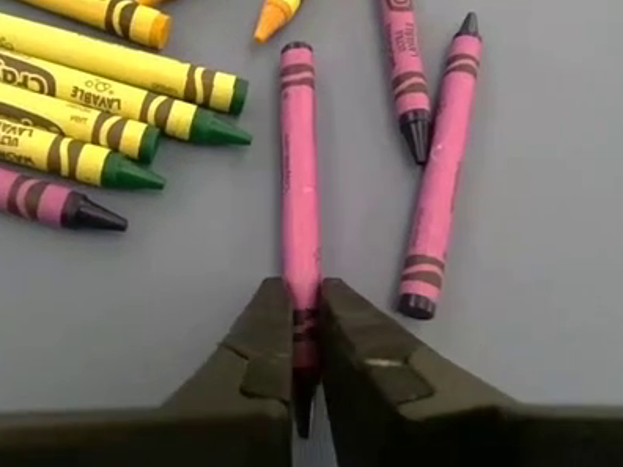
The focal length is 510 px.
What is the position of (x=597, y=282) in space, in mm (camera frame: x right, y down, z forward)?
(71, 12, 138)

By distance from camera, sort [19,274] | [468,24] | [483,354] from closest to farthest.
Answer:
[19,274] → [483,354] → [468,24]

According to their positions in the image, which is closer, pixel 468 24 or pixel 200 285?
pixel 200 285

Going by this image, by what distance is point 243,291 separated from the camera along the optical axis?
11.2 cm

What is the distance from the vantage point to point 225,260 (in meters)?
0.113

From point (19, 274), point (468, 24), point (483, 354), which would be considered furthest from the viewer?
point (468, 24)

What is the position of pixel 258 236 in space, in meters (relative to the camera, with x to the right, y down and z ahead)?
(-0.012, 0.001, 0.117)

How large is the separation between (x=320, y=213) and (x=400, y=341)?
5.1 centimetres

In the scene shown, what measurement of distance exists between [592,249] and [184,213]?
10.5 centimetres

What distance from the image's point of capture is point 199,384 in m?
0.064

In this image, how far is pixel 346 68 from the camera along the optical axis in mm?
139

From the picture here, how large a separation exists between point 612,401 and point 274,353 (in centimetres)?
9.6

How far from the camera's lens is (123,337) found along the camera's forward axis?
4.01 inches

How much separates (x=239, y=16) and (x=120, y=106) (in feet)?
0.146

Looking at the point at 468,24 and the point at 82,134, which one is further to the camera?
the point at 468,24

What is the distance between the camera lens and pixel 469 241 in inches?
5.19

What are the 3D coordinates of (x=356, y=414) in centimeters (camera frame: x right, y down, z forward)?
(0.6, 2.7, 7.7)

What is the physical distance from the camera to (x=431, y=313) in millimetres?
118

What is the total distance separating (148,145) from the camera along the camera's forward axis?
11.1 centimetres

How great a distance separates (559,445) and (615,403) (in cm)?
10.8

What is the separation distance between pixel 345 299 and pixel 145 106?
6.2 centimetres

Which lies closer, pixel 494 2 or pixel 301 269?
pixel 301 269

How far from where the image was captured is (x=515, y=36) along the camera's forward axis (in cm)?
16.0
